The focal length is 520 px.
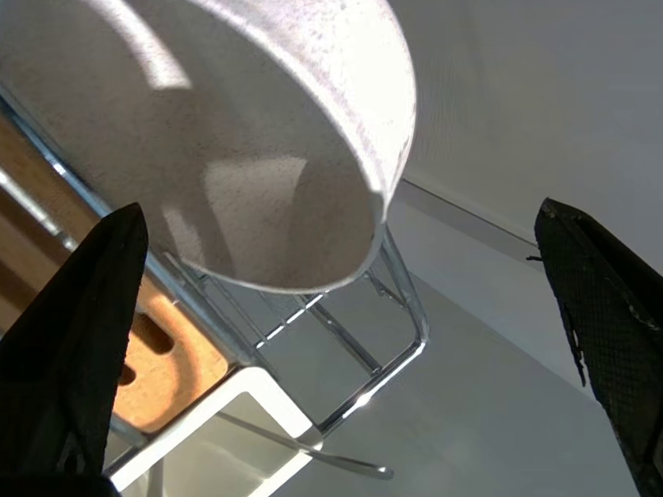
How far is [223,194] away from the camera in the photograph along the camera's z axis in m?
0.18

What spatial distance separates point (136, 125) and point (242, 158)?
3.7 cm

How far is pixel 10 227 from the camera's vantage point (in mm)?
141

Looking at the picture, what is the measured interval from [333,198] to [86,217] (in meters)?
0.07

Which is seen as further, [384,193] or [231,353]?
[231,353]

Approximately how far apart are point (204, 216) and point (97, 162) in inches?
1.56

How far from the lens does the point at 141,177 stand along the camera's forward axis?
0.17 m

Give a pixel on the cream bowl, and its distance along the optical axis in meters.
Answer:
(241, 139), 0.181 meters

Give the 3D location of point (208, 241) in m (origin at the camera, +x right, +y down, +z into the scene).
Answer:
(-0.044, -0.003, 0.183)

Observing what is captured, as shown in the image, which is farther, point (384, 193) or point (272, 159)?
point (272, 159)

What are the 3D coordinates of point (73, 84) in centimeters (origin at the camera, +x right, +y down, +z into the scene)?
(-7.6, -4.8, 14.7)

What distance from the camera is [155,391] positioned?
0.614 ft

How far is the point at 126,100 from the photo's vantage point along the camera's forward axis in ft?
0.53

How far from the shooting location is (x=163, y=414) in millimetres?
193

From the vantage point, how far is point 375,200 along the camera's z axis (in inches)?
4.70

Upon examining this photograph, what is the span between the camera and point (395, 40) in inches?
5.00

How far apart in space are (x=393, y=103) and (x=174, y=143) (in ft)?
0.29
